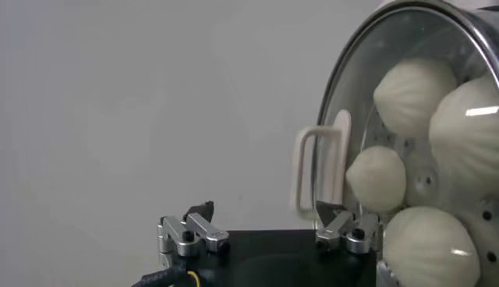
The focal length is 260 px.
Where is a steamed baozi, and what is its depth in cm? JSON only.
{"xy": [413, 93], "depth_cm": 22.8}
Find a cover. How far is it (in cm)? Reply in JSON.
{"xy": [405, 46], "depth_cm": 24.7}
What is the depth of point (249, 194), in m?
0.525
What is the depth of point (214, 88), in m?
0.526
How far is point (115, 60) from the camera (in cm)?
52.0
